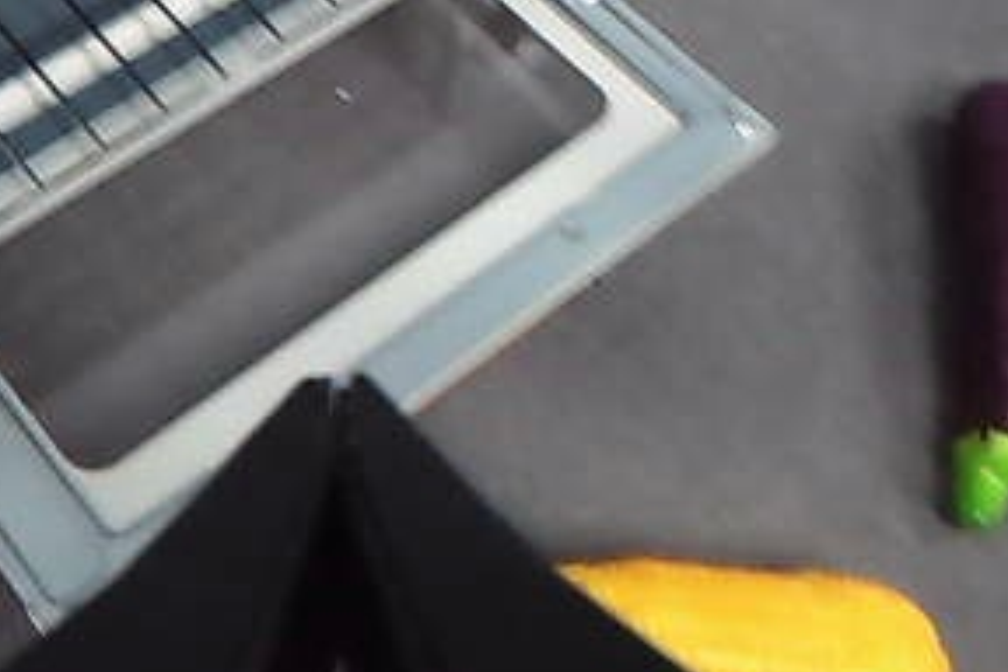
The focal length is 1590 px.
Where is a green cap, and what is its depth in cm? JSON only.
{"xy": [995, 460], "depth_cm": 50.3}
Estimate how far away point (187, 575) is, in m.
0.10
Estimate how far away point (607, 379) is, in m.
0.54
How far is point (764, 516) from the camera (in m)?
0.51
